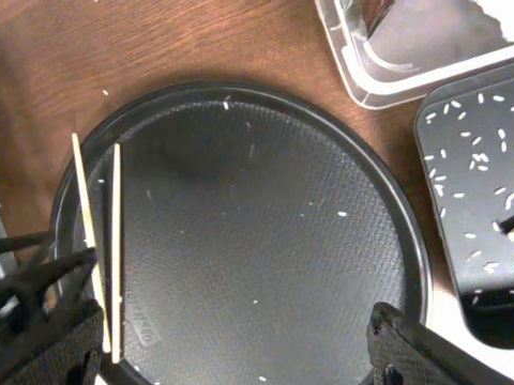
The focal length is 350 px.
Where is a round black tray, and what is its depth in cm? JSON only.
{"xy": [268, 214], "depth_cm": 30.8}
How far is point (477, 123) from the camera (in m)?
0.251
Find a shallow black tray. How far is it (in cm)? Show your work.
Position in the image: (494, 160)
Opposite edges: (496, 67), (496, 347)
Apparent span = 347 − 67 = 280 px
Physical span ≈ 19.6 cm
Distance from the camera = focal length × physical span ÷ apparent span = 350 × 19.6 ÷ 280 = 24.5 cm
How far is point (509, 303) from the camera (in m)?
0.266
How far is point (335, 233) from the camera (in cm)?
29.4
